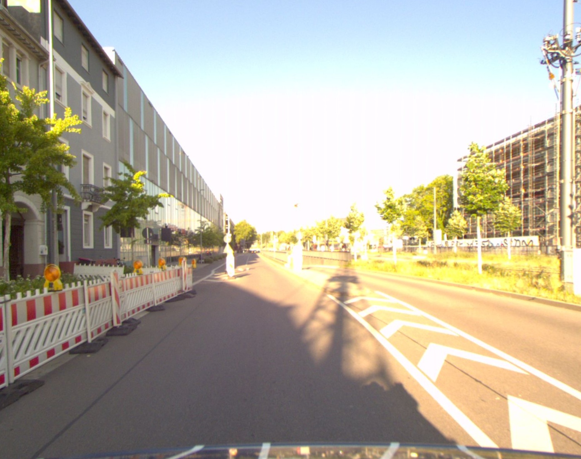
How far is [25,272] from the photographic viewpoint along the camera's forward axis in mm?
17274

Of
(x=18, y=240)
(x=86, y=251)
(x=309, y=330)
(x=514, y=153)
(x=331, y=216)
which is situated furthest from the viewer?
(x=514, y=153)

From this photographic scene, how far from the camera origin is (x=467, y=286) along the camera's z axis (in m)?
14.6

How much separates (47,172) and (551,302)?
13.8m

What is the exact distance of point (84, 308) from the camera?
5.86m

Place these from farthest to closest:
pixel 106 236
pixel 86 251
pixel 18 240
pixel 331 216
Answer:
pixel 331 216 > pixel 106 236 > pixel 86 251 > pixel 18 240

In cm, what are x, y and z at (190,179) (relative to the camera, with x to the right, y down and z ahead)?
(-1738, -841, 6471)

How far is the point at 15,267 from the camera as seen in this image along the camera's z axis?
1734 cm

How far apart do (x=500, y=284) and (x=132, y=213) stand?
655 inches

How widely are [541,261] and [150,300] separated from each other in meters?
28.9

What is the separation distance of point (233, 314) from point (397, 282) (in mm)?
10040

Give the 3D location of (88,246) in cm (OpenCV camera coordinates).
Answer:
(-1304, 108, 2358)

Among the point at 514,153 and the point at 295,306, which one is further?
the point at 514,153

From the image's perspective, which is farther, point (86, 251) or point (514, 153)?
point (514, 153)

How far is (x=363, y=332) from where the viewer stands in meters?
7.48

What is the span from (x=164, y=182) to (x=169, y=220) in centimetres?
490

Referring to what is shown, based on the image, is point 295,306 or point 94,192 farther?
point 94,192

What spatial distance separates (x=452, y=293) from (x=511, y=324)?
17.2 ft

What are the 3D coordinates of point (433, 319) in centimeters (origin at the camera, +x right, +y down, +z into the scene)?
(318, 203, 863)

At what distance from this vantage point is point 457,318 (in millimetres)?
8734

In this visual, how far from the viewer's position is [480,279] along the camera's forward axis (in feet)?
54.5

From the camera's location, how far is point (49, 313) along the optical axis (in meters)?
4.98

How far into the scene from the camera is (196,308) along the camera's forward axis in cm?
1103
